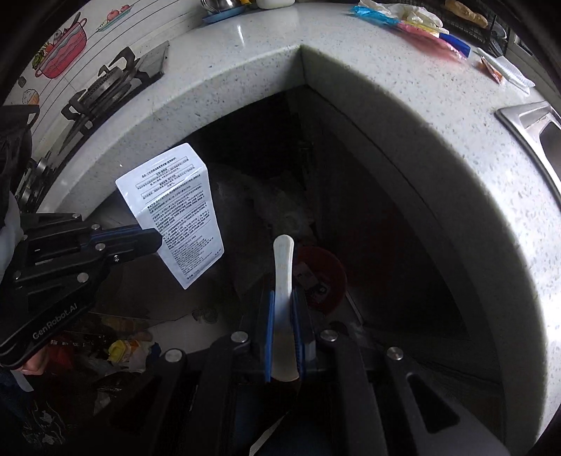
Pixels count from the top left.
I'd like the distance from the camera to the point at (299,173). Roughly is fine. Roughly 554 mm from the viewpoint.
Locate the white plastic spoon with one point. (283,266)
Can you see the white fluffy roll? No.
